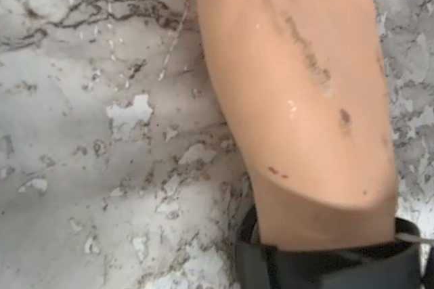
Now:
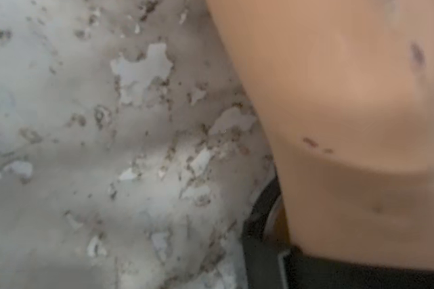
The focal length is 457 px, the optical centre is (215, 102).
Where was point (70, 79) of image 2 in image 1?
[77, 120]
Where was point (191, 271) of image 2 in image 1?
[163, 269]
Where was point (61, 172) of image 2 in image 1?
[67, 189]
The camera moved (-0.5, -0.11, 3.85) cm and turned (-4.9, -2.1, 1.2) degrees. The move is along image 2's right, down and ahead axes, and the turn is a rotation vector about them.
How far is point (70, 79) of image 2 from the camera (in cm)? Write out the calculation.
Same point in image 1: (77, 120)
Lens distortion: small
With the camera's turn undone = (77, 120) rotated by (4.9, 2.1, -1.2) degrees = (95, 84)
Disparity in x = 95 - 70 = 25 px
Pixels from centre = 95 - 215 = -120 px
Depth = (focal length × move right - pixels from centre × move ahead) / disparity = (457 × (-0.5) - (-120) × 3.85) / 25 = (-228.5 - (-462)) / 25 = 233.5 / 25 = 9.3 cm
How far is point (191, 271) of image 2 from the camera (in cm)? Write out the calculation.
Same point in image 1: (163, 269)
Lens distortion: small, but non-square pixels can throw off triangulation
Estimated depth ≈ 11.5 cm
